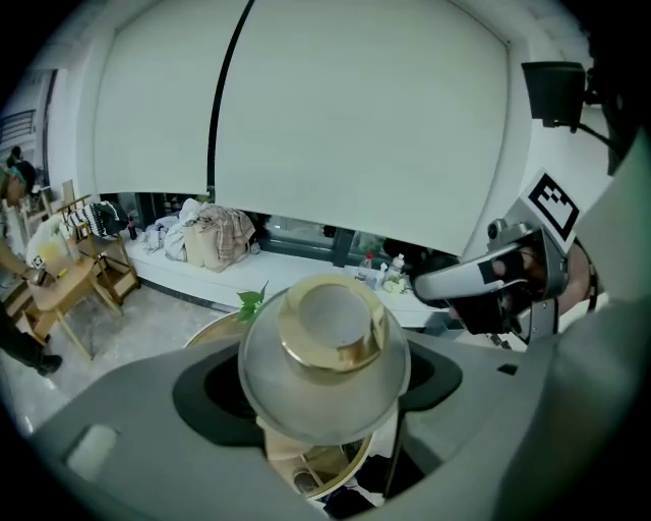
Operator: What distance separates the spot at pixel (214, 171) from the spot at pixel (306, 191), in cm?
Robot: The vector from the spot at pixel (214, 171) to the spot at pixel (306, 191) has a length of 55.4 cm.
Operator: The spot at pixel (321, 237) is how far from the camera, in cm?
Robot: Measured from the camera, the spot at pixel (321, 237) is 116.0 cm away.
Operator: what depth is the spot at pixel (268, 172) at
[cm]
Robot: Relative to the camera, the spot at pixel (268, 172) sits at a depth of 71.3 cm.
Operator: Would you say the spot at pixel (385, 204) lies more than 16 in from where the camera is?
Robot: yes
